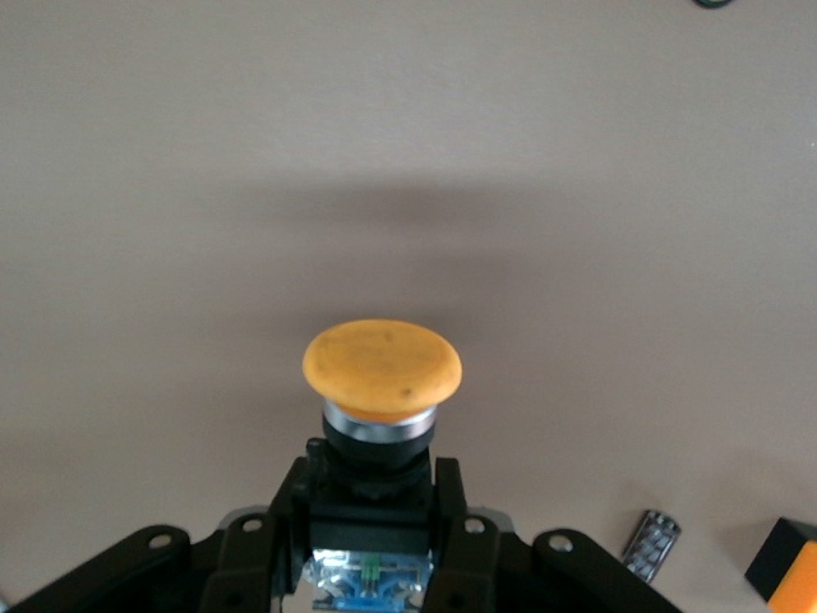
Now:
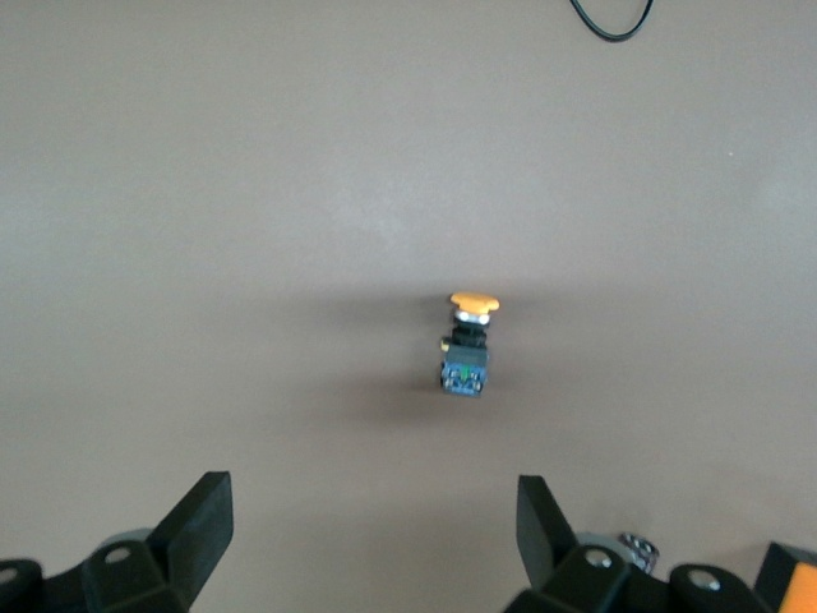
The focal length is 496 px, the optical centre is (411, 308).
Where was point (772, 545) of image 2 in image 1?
[780, 521]
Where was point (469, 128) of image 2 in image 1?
[540, 102]
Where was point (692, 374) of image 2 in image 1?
[735, 368]
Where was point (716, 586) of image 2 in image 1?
on the gripper
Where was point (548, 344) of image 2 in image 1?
[598, 335]
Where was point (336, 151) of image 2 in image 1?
[390, 121]
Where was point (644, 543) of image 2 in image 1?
[667, 520]
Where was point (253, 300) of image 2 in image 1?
[293, 282]
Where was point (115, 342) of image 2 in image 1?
[142, 321]
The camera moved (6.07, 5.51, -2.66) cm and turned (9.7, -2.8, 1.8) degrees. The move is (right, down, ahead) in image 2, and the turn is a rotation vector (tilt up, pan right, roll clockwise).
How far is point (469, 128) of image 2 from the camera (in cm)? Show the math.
Same point in image 1: (540, 102)
Lens distortion: small
Without the rotation = (540, 102) rotated by (-9.7, 2.8, -1.8) degrees = (554, 189)
Disparity in x = 554 - 469 = 85 px
Pixels from centre = 554 - 411 = 143 px
Depth = (focal length * move right - pixels from centre * move ahead) / disparity = (496 * 6.07 - 143 * (-2.66)) / 85 = (3010.72 - (-380.38)) / 85 = 3391.1 / 85 = 39.9 cm
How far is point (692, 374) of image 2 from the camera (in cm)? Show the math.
Same point in image 1: (735, 368)
Lens distortion: small
Without the rotation = (735, 368) rotated by (-9.7, 2.8, -1.8) degrees = (786, 448)
Disparity in x = 786 - 692 = 94 px
Pixels from centre = 786 - 411 = 375 px
Depth = (focal length * move right - pixels from centre * move ahead) / disparity = (496 * 6.07 - 375 * (-2.66)) / 94 = (3010.72 - (-997.5)) / 94 = 4008.22 / 94 = 42.6 cm
